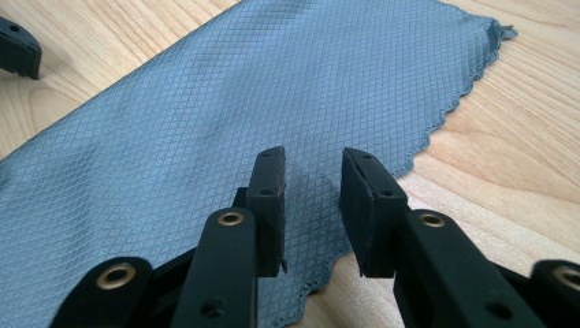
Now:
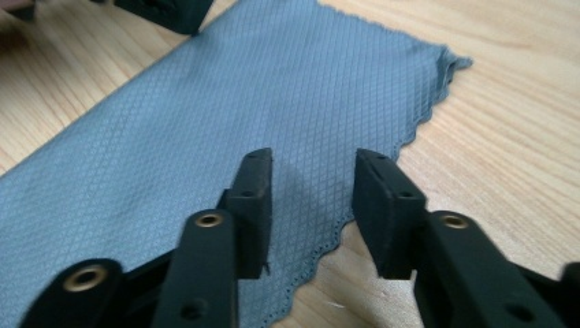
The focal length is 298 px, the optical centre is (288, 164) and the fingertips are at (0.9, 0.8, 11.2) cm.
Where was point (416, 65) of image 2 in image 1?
[468, 32]
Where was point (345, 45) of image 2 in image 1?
[402, 13]
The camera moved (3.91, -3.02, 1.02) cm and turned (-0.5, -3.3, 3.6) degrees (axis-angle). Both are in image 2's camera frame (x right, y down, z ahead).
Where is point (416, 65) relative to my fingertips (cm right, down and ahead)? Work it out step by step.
Same point in image 1: (468, 32)
Lens distortion: small
Without the rotation = (468, 32) rotated by (0.5, 3.3, -3.6) degrees = (484, 12)
Parallax in x = 484 - 416 = 68 px
Pixels from centre = 484 - 288 = 196 px
Depth = (focal length * move right - pixels from centre * move ahead) / parallax = (298 * 3.91 - 196 * 1.02) / 68 = (1165.18 - 199.92) / 68 = 965.26 / 68 = 14.2 cm
Right of the camera = (x - centre x) * depth / focal length = (416 - 288) * 14.2 / 298 = 6.1 cm
Down from the camera = (y - centre y) * depth / focal length = (65 - 164) * 14.2 / 298 = -4.7 cm
Offset = (right, down, depth) - fingertips = (6.1, -4.7, 14.2) - (0.9, 0.8, 11.2) = (5.2, -5.5, 3.0) cm
Between the fingers? no
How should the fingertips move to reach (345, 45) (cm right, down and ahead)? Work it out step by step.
Same point in image 1: (402, 13)
Lens distortion: small
Without the rotation = (402, 13) rotated by (0.5, 3.3, -3.6) degrees = (413, -1)
Parallax in x = 413 - 345 = 68 px
Pixels from centre = 413 - 288 = 125 px
Depth = (focal length * move right - pixels from centre * move ahead) / parallax = (298 * 3.91 - 125 * 1.02) / 68 = (1165.18 - 127.5) / 68 = 1037.68 / 68 = 15.3 cm
Right of the camera = (x - centre x) * depth / focal length = (345 - 288) * 15.3 / 298 = 2.9 cm
Down from the camera = (y - centre y) * depth / focal length = (45 - 164) * 15.3 / 298 = -6.1 cm
Offset = (right, down, depth) - fingertips = (2.9, -6.1, 15.3) - (0.9, 0.8, 11.2) = (2.0, -6.9, 4.1) cm
Between the fingers? no
